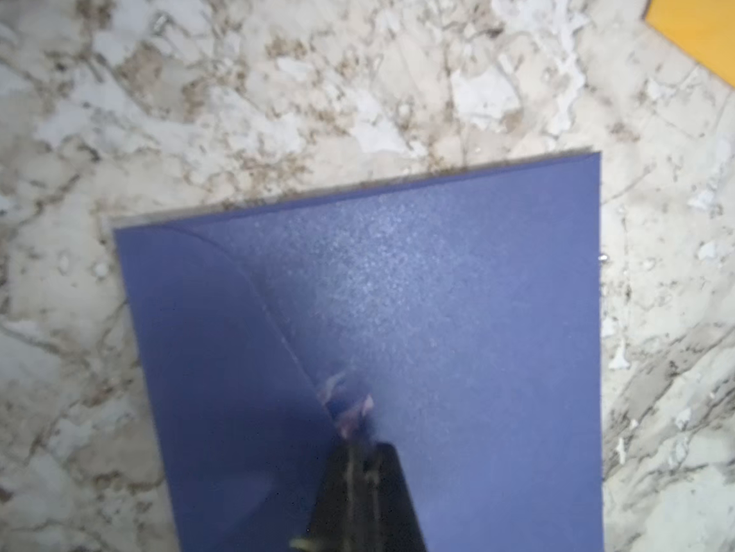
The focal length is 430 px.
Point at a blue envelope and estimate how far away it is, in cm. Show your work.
Pixel: (464, 323)
Edges: (157, 433), (600, 364)
Apparent span = √((600 - 157)² + (433 - 364)²) = 448 px
Actual span ≈ 10.5 cm
Depth = focal length · actual span / apparent span = 430 · 10.5 / 448 = 10.1 cm
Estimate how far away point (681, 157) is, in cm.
11.4
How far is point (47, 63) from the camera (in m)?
0.07
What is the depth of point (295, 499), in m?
0.09
